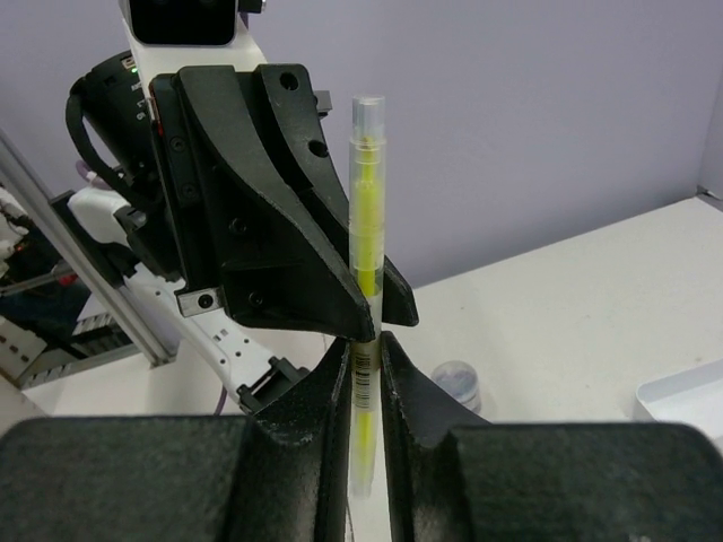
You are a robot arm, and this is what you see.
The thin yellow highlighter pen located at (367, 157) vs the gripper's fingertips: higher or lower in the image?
higher
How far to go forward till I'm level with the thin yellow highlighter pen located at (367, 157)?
0.011 meters
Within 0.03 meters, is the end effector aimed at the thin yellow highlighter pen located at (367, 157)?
no
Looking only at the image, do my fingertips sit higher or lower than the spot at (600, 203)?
lower
